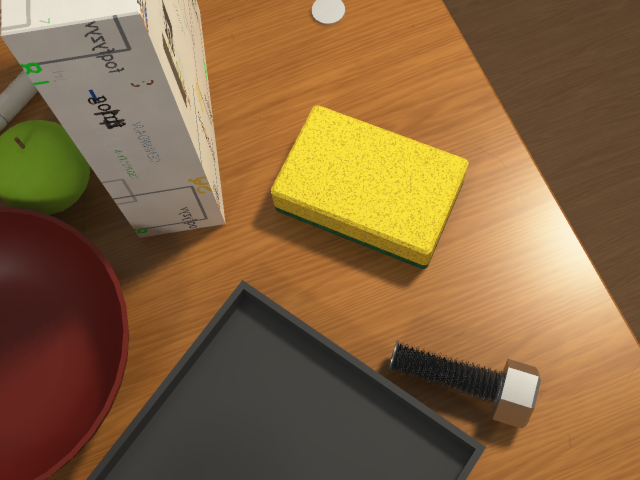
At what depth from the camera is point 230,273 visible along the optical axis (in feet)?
1.641

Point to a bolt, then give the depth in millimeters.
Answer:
(479,382), 446 millimeters

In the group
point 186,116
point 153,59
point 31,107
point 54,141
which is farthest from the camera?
point 31,107

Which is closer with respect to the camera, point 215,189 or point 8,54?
point 215,189

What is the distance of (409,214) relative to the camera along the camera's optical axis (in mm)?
478

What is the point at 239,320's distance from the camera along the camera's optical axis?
1.593 ft

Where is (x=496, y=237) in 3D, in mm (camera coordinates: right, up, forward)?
(110, 2, 501)

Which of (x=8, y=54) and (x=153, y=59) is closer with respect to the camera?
(x=153, y=59)

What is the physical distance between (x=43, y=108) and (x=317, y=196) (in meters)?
0.210

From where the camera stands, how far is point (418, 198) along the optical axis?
0.482m

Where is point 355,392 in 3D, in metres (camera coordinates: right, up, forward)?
(0.021, -0.089, 0.466)

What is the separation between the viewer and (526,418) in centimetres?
43.6

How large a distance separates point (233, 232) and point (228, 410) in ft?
0.371

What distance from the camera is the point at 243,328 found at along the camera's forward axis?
0.484 meters

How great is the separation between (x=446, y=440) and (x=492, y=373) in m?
0.046

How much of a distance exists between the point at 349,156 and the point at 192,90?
10.6 cm

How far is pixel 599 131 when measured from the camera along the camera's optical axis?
1527 millimetres

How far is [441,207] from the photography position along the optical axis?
0.479 m
